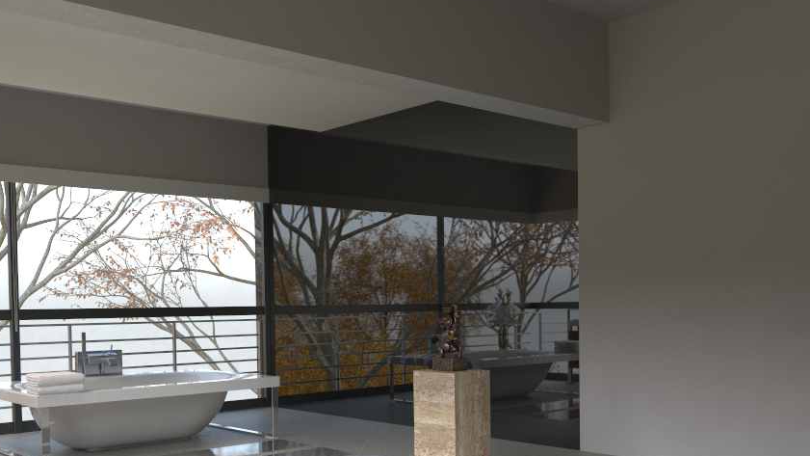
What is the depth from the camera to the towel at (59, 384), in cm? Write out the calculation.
Edge pixels: (26, 384), (83, 381)
Real span across the view ≈ 40.0 cm
Span in the image = √((83 − 26)² + (384 − 381)²) = 57 px
Focal length ≈ 850 px
Depth = focal length × real span ÷ span in the image = 850 × 40.0 ÷ 57 = 596.5 cm
